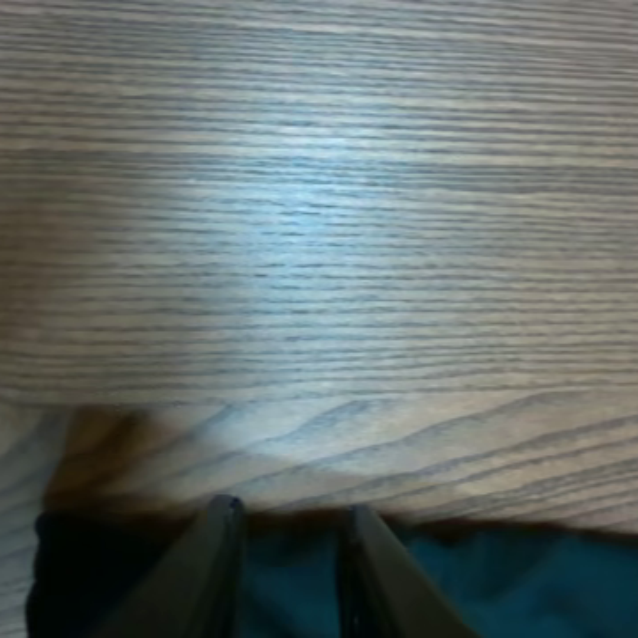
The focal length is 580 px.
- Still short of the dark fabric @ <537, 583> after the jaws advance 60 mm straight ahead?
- yes
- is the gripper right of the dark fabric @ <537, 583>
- no
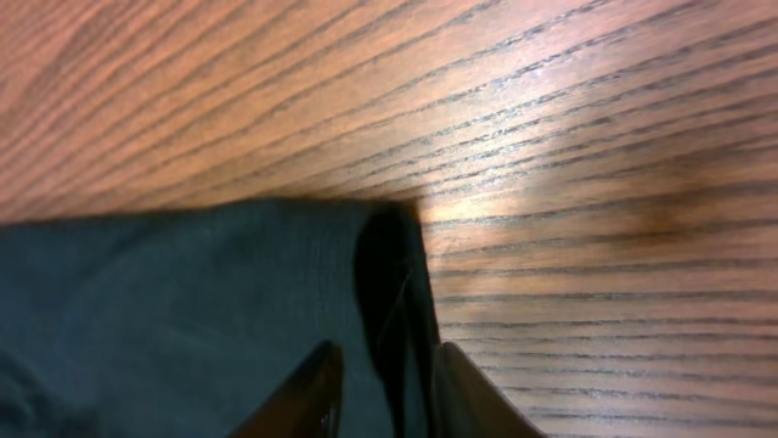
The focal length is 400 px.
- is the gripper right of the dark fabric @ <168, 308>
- yes
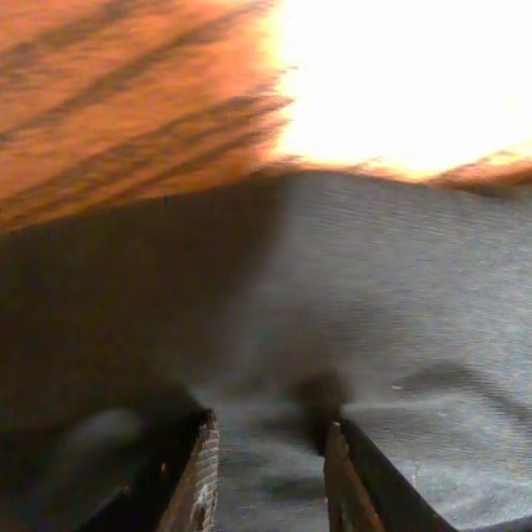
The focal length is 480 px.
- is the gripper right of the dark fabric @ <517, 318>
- no
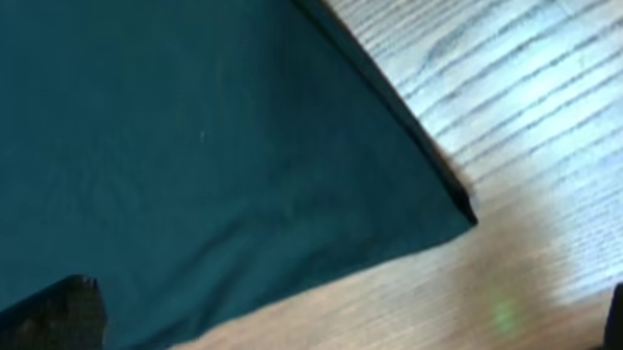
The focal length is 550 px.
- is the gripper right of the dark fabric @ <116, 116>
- yes
